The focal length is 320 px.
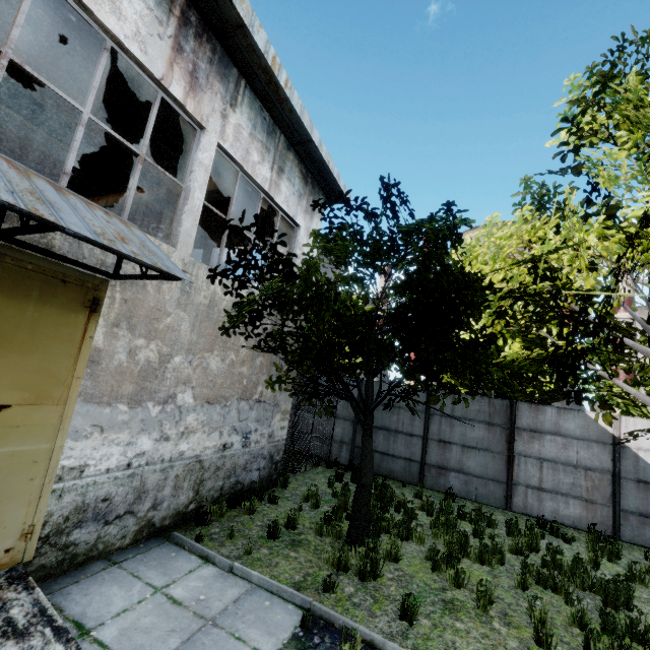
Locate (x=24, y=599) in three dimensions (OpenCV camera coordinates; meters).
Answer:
(-3.59, 3.29, 3.89)

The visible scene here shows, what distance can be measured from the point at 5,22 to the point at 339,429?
50.4 feet

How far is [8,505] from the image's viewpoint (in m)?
4.14

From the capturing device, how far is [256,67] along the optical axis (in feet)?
24.0

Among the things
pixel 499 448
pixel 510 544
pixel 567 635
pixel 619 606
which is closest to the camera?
pixel 567 635

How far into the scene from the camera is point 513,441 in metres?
11.4

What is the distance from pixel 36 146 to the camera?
38.3 ft

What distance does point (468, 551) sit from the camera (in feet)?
24.9

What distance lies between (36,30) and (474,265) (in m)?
10.8

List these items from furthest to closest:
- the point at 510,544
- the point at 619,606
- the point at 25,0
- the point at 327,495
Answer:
the point at 327,495, the point at 510,544, the point at 619,606, the point at 25,0

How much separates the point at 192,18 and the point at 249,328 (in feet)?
20.7

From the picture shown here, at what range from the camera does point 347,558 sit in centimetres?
601

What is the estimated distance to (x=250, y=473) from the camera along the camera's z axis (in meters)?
8.73

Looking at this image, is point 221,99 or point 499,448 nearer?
point 221,99

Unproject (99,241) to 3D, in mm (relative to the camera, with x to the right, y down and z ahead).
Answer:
(-2371, -879, 3410)

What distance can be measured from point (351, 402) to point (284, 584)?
3.66 metres

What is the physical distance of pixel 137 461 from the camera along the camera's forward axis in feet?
18.9

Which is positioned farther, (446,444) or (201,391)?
(446,444)

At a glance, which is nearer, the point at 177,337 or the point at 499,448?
the point at 177,337

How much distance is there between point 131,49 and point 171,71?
0.74 m

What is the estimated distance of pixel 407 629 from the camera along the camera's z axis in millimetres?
4781

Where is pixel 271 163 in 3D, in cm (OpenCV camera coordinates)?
(-143, -433, 870)

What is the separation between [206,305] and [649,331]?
789 cm
